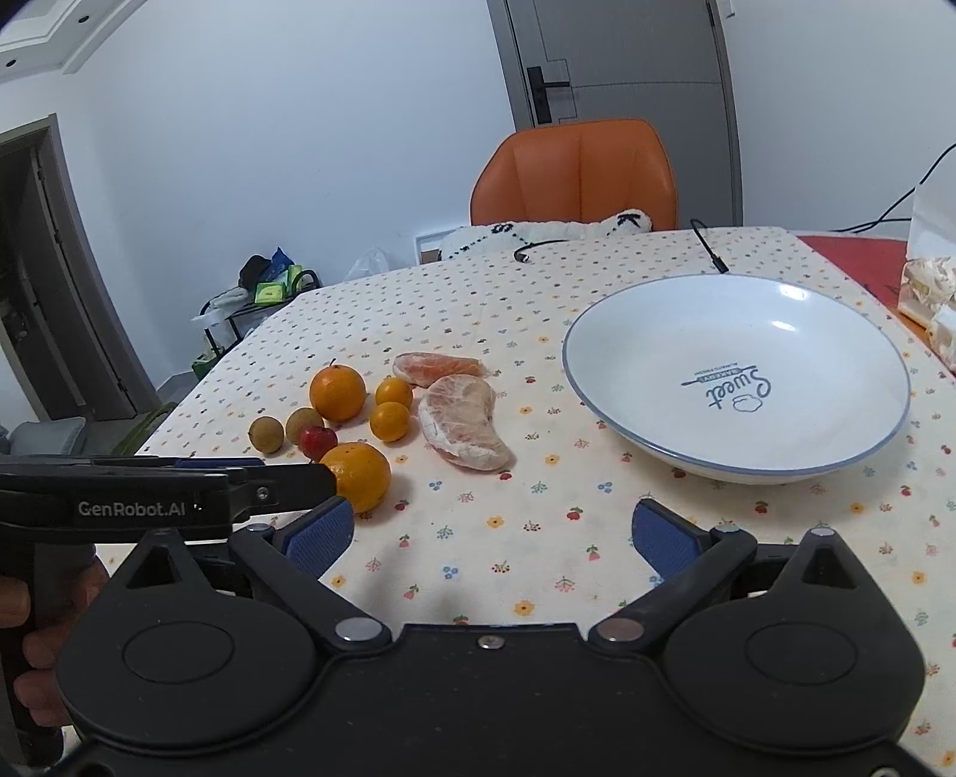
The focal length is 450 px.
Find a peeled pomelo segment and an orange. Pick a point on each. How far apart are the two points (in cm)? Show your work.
Peeled pomelo segment: pixel (456, 406), depth ≈ 26.2 cm
Orange: pixel (359, 468), depth ≈ 21.3 cm
Offset in the image plane ≈ 5.3 cm
Depth offset = 26.2 − 21.3 = 4.9 cm
Straight-line distance = √(offset in the image plane² + depth offset²) = √(5.3² + 4.9²) = 7.2 cm
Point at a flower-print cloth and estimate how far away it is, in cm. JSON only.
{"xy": [529, 543], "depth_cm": 19.0}
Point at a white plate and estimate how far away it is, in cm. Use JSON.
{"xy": [738, 379], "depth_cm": 24.2}
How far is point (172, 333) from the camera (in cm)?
213.7
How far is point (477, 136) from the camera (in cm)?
151.5
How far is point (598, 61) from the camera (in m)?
1.279
